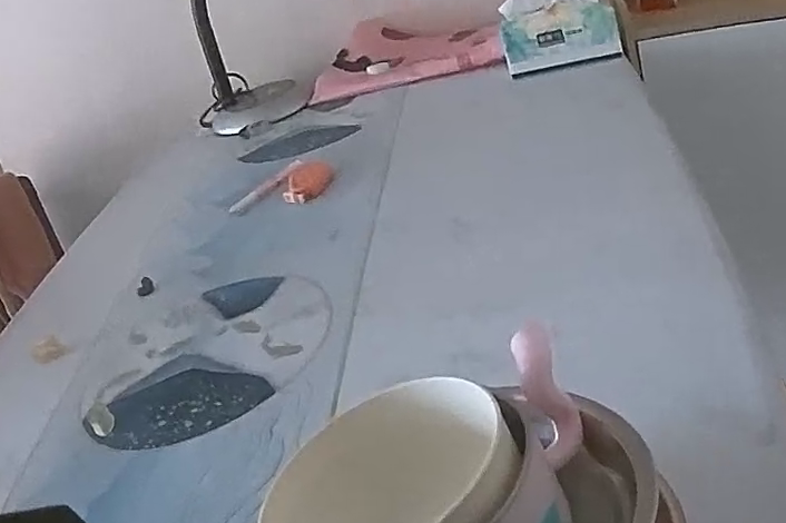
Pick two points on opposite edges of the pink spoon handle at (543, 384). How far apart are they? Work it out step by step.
Physical size ≈ 6.2 cm
Edge pixels: (522, 327), (571, 457)
Apparent size = √((571 − 522)² + (457 − 327)²) = 139 px
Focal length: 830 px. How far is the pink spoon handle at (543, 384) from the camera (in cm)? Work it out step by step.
Distance = focal length × physical size / apparent size = 830 × 6.2 / 139 = 37.0 cm
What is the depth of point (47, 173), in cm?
152.9
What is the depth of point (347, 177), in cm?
95.2
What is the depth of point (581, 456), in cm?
37.1
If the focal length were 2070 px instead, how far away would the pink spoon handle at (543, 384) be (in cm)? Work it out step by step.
Distance = focal length × physical size / apparent size = 2070 × 6.2 / 139 = 92.3 cm
